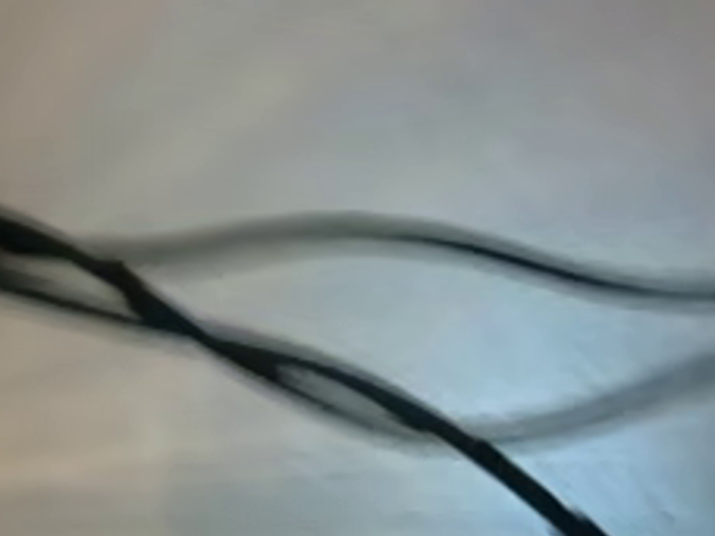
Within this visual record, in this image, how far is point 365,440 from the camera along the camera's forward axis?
0.903 ft

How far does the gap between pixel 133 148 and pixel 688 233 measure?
27.9cm

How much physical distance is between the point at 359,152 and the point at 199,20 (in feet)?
0.473

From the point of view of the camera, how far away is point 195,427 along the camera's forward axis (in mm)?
342

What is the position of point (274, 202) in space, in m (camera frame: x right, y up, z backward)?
(-0.029, 0.022, -0.343)

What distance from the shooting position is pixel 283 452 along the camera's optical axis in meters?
0.301

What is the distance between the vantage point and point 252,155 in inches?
14.27

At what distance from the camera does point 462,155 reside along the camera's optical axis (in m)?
0.279

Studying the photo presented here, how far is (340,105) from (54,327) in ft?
0.668

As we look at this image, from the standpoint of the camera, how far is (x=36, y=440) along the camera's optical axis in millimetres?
444

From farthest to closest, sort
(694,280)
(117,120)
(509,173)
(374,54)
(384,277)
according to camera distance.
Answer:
(117,120) > (374,54) > (384,277) > (509,173) > (694,280)

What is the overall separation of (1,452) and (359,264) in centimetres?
26.5

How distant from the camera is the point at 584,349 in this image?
23.1 centimetres

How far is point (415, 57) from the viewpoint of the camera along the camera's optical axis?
306 millimetres

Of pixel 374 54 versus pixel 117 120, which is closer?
pixel 374 54

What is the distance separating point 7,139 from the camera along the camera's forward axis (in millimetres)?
588

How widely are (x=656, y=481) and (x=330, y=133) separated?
160 mm

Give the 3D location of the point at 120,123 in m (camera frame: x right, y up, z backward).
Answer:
(-0.109, 0.066, -0.461)

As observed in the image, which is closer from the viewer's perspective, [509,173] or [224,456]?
[509,173]

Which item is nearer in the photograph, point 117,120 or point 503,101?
point 503,101

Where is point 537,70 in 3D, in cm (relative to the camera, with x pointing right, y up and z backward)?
(4.2, 4.7, -26.6)

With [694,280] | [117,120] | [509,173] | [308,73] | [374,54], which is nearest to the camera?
[694,280]

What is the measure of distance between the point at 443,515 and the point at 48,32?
0.433 metres
